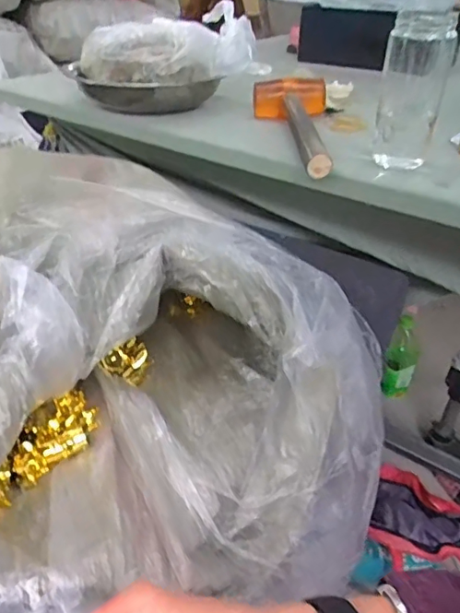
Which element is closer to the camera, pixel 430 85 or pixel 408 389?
pixel 430 85

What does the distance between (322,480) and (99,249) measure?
31.0cm

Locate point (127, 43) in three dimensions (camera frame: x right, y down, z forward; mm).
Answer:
(-145, -371, 744)

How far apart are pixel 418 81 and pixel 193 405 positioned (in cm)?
43.3

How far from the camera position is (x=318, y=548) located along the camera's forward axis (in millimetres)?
430

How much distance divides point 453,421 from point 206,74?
0.879 meters

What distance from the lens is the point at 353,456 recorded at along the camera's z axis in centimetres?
45.2

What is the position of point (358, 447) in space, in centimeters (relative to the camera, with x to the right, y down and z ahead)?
(10.9, 12.1, 45.0)

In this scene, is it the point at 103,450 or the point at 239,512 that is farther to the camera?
the point at 103,450

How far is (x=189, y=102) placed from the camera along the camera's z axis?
79.1 centimetres

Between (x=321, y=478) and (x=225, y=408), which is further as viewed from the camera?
(x=225, y=408)

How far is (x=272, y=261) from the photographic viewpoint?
0.554m

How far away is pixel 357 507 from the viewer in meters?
0.441

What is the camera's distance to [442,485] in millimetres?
1033

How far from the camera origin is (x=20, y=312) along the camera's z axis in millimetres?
470

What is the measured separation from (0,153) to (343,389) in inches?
18.18

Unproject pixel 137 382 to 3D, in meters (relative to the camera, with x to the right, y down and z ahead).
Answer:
(-0.100, 0.082, 0.563)

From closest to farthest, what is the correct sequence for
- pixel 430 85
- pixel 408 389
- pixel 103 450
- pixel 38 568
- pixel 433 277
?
1. pixel 38 568
2. pixel 103 450
3. pixel 430 85
4. pixel 433 277
5. pixel 408 389

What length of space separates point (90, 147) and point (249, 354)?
2.216 ft

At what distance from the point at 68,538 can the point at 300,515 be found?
19.1 cm

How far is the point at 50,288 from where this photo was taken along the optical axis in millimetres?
483

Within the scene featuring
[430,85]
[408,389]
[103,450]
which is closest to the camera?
[103,450]

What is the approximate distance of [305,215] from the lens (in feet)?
2.573
